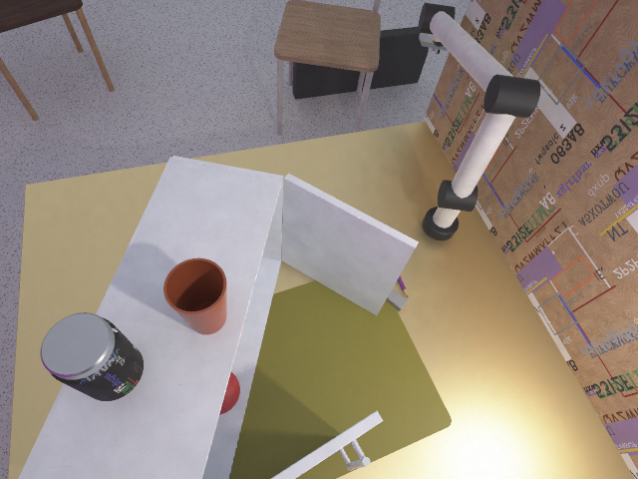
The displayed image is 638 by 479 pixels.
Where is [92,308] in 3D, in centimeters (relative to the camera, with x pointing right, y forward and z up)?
(-46.9, 86.1, -14.3)

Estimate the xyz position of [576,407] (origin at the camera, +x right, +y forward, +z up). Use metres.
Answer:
(0.521, 0.841, -0.340)

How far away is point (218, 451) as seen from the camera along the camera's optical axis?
740mm

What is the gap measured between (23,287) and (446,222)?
93.5 centimetres

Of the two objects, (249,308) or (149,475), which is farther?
(249,308)

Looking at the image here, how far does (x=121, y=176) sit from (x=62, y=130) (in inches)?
49.44

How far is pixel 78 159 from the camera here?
191.1cm

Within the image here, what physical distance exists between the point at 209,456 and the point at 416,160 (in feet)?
2.847

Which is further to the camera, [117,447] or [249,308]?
[249,308]

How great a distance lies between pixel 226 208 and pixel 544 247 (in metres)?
0.666

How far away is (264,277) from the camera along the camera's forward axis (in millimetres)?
921

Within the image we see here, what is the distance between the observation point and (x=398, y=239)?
2.159 ft

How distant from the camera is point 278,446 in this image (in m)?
0.758

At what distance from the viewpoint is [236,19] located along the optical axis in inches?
101.09

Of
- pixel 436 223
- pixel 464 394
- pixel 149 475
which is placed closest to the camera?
pixel 149 475

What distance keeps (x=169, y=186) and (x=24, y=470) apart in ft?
1.345

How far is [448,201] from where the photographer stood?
0.904 meters

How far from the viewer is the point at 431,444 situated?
0.783 m

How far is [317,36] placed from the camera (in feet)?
5.854

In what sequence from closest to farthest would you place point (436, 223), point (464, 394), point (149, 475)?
1. point (149, 475)
2. point (464, 394)
3. point (436, 223)

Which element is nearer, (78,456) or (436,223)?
(78,456)

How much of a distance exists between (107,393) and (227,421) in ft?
1.137

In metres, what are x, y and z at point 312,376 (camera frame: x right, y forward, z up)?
(-0.013, 0.828, -0.273)
